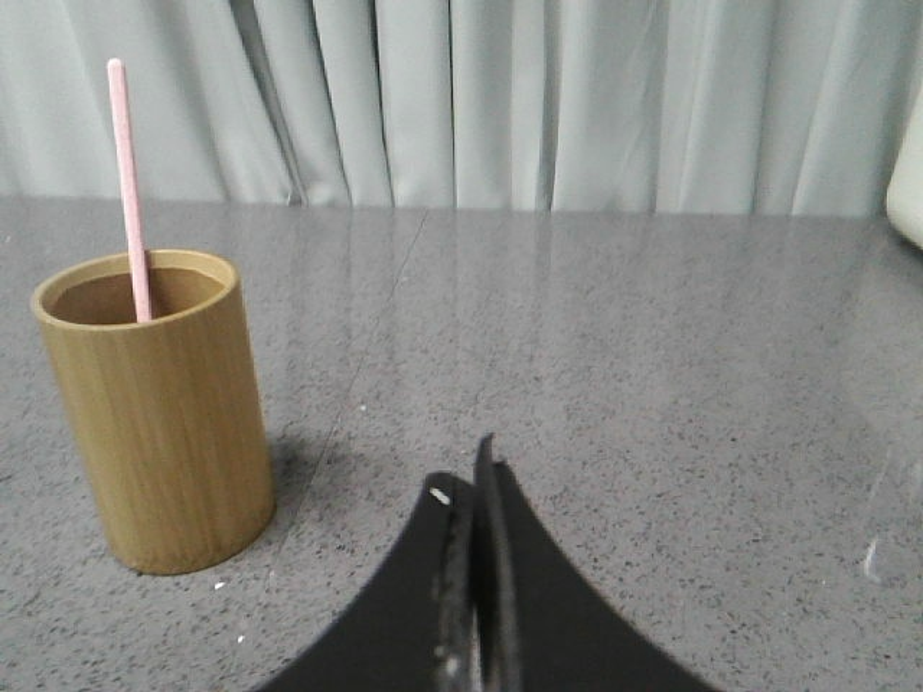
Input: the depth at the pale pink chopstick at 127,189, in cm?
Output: Around 33.0 cm.
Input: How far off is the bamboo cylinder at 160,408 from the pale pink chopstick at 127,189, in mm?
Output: About 110 mm.
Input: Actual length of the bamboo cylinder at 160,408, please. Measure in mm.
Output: around 149 mm
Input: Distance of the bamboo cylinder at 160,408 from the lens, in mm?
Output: It's about 288 mm away.
